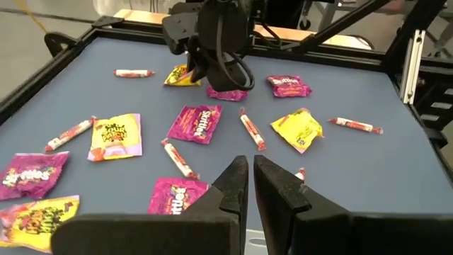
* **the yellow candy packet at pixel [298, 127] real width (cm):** 5.9
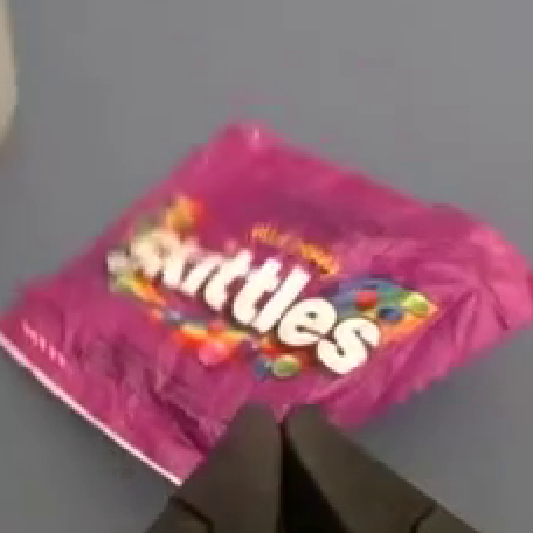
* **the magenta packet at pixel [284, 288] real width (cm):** 7.0
